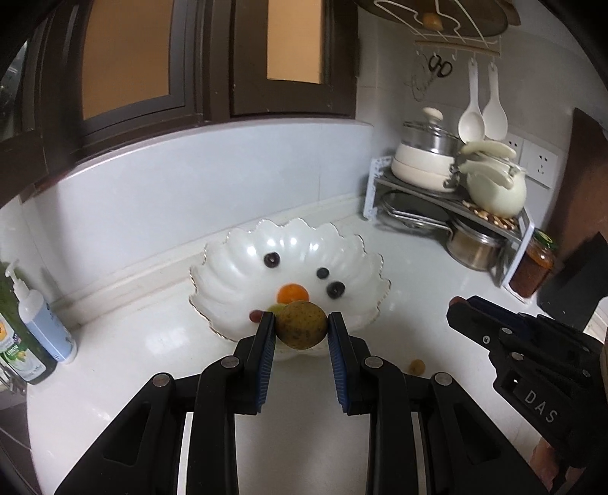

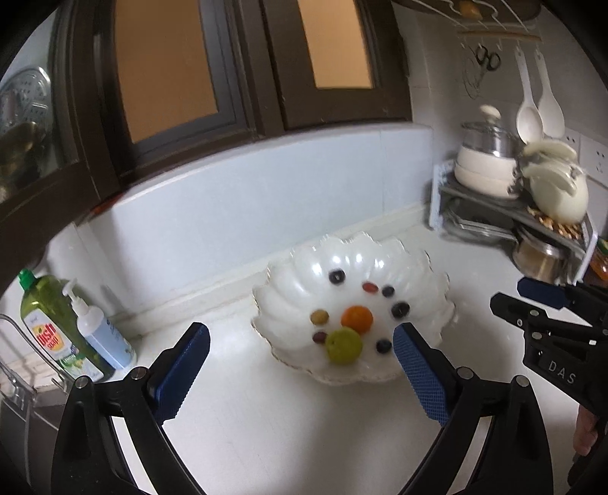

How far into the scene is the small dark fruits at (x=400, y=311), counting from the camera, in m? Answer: I'd say 0.311 metres.
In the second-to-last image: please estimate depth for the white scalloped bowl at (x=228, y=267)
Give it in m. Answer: Somewhere near 0.380 metres.
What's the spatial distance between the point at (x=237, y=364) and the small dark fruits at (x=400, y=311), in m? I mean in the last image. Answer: About 0.250 metres, straight-line.
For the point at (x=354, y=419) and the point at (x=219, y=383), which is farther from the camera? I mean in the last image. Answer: The point at (x=219, y=383) is the farther one.
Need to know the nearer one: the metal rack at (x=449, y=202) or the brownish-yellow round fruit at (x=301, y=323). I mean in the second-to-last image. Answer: That's the brownish-yellow round fruit.
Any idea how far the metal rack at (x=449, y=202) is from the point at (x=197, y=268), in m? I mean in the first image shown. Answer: Roughly 0.498 metres.
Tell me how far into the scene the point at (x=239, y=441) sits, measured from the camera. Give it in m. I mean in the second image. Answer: Estimated at 0.213 metres.
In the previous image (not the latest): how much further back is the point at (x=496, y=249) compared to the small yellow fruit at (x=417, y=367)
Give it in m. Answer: It's 0.141 metres deeper.
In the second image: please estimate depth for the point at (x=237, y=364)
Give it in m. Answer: Looks like 0.311 metres.
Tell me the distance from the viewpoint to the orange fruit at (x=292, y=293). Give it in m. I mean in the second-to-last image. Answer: The depth is 0.322 metres.
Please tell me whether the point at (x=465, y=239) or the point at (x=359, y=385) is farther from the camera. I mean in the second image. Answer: The point at (x=465, y=239) sits farther back.
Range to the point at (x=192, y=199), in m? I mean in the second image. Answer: 0.329 metres from the camera.
